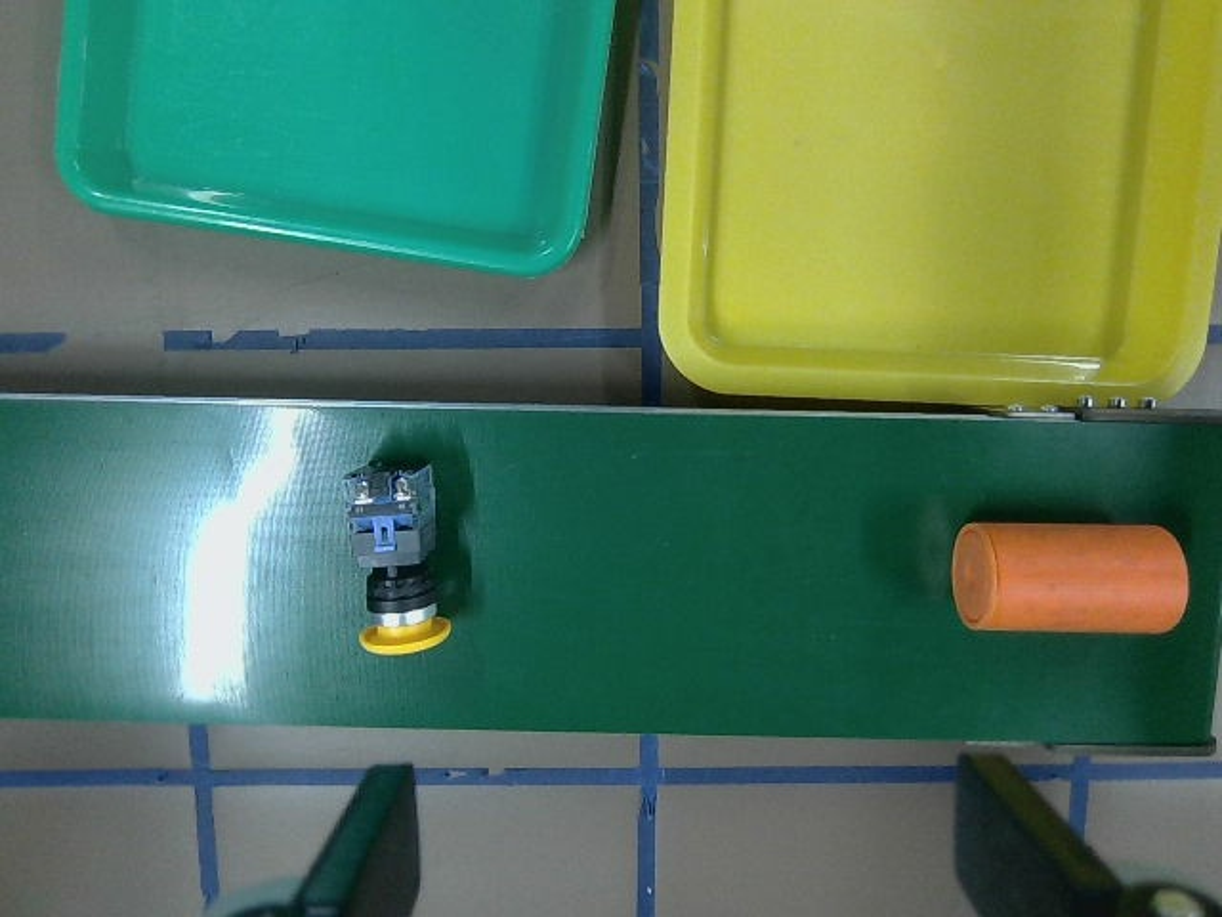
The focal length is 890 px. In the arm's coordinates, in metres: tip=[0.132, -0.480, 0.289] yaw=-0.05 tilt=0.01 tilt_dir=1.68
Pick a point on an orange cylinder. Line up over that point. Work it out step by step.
Orange cylinder: at (1024, 577)
Where the gripper would land: (644, 535)
Offset right in the image ≈ 0.155 m
Offset up in the image ≈ -0.016 m
Image right, in the arm's axes = (cos(yaw), sin(yaw)) = (cos(-0.05), sin(-0.05)) = (0.999, -0.050)
Image up, in the arm's axes = (-sin(yaw), cos(yaw)) = (0.050, 0.999)
Move = offset right × image right + offset up × image up = 0.155 × (0.999, -0.050) + (-0.016) × (0.050, 0.999) = (0.154, -0.024) m
Target = tip + move = (0.132, -0.480) + (0.154, -0.024) = (0.286, -0.504) m
Length of the move = √(0.154² + (-0.024)²) = 0.156 m
Lined up to begin with (within 0.02 m)? 0.156 ≥ 0.02, so no
